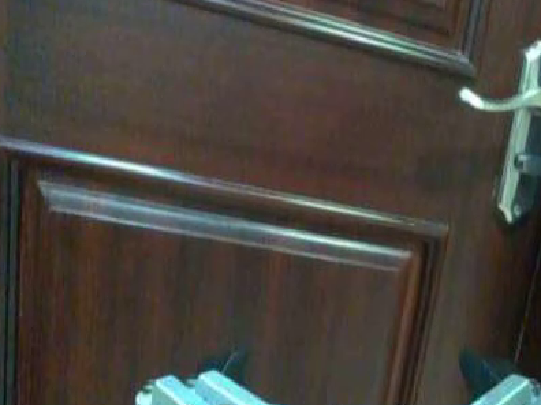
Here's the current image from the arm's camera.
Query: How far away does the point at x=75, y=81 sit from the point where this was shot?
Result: ~45.6cm
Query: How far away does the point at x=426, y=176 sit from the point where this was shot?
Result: ~47.6cm
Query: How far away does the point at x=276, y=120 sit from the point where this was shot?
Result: ~46.3cm
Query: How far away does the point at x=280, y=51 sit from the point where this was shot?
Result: ~45.0cm
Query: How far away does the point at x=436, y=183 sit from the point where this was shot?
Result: ~47.7cm
